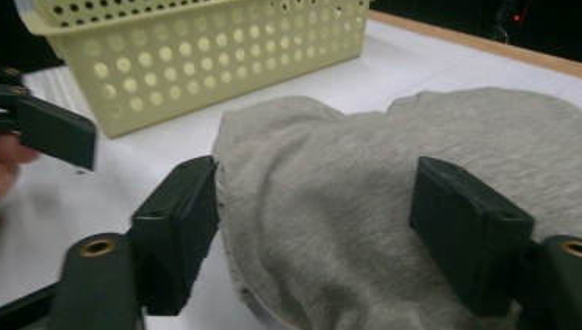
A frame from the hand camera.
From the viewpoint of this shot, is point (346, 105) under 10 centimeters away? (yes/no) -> No
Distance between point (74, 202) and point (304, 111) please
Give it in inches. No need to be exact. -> 6 inches
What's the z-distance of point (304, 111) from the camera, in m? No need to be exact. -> 0.16 meters
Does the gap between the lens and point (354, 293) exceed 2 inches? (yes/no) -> Yes
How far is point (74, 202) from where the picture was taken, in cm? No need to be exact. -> 20 centimeters
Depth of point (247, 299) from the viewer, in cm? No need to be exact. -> 15 centimeters
